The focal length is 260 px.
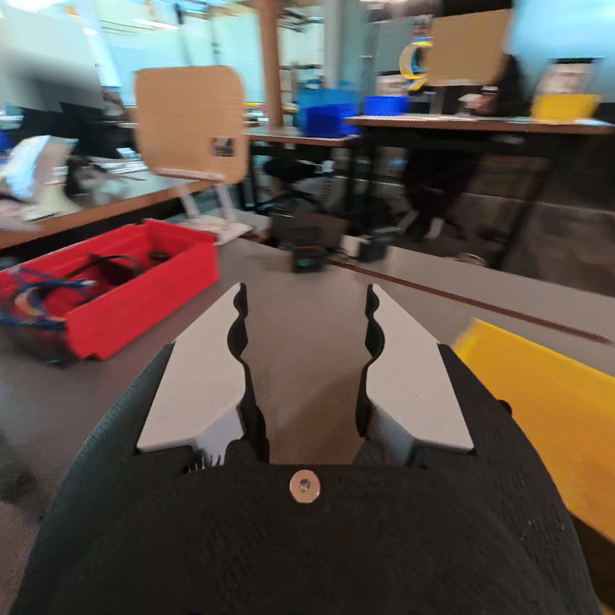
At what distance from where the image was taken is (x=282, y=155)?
1.934 m

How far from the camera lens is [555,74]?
1.671 meters

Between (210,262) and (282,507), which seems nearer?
(282,507)

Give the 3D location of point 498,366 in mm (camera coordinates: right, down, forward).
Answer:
(243, 75, 327)

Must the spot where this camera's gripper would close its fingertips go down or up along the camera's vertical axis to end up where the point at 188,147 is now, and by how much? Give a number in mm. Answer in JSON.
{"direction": "up", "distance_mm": 394}

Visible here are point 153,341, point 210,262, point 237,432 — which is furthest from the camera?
point 210,262

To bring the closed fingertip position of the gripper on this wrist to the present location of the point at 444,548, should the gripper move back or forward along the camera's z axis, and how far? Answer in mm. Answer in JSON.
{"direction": "back", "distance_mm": 111}

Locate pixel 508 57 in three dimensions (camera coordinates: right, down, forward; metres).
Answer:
(1.273, -1.586, 1.634)

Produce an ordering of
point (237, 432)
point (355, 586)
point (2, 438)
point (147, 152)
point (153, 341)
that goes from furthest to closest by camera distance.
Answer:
1. point (147, 152)
2. point (153, 341)
3. point (2, 438)
4. point (237, 432)
5. point (355, 586)

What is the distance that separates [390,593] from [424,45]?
2492 millimetres

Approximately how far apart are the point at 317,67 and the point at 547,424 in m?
4.626

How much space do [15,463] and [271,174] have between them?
2.661m

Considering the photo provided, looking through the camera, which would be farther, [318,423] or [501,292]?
[501,292]

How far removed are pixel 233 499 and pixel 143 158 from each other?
0.919 m

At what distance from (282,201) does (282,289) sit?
8.600 feet

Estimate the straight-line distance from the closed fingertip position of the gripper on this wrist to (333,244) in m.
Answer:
0.583

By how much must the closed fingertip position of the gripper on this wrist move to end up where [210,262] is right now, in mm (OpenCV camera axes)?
(-199, -80, 378)

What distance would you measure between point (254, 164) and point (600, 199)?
3.680 meters

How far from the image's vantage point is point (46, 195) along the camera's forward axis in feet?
2.344

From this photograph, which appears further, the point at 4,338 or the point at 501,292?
the point at 501,292

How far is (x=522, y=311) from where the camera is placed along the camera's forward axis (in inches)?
19.48

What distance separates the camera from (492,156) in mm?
3021

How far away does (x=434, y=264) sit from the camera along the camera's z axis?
2.084 ft

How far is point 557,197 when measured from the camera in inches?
115.88

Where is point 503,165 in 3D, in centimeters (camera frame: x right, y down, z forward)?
(231.0, -167.8, 304.8)

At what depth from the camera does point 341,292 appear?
0.544m

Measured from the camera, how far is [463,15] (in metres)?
1.102
